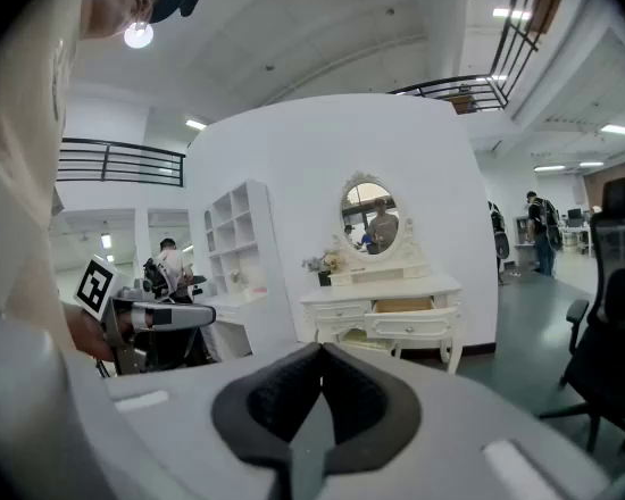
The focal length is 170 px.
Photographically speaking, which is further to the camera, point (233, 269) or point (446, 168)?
point (233, 269)

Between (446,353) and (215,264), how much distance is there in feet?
8.956

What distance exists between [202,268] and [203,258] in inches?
7.72

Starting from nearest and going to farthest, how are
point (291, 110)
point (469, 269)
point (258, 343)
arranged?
point (469, 269), point (258, 343), point (291, 110)

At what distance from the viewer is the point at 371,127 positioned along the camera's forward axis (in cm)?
127.2

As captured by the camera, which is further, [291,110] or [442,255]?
[291,110]

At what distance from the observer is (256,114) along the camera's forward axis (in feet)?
6.492

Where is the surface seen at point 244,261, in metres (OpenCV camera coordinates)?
(-0.834, 0.143, 2.058)

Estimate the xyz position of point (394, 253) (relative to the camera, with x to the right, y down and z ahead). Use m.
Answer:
(0.636, 0.028, 1.245)

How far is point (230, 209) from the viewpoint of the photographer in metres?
1.967

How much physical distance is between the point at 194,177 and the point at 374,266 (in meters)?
3.501

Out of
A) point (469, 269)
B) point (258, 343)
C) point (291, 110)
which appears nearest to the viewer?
point (469, 269)

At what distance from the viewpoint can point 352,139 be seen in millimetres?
1362

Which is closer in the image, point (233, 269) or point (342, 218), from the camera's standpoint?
point (342, 218)

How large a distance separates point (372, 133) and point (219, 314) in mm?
2173

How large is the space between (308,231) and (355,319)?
0.955m

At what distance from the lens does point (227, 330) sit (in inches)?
69.93

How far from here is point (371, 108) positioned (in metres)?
1.255

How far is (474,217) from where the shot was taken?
0.955 m

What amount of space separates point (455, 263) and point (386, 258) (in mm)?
528

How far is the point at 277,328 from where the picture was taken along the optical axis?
1.653 m

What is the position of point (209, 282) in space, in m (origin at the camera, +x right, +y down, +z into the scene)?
(-1.602, 0.491, 2.457)

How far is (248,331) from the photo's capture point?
53.50 inches
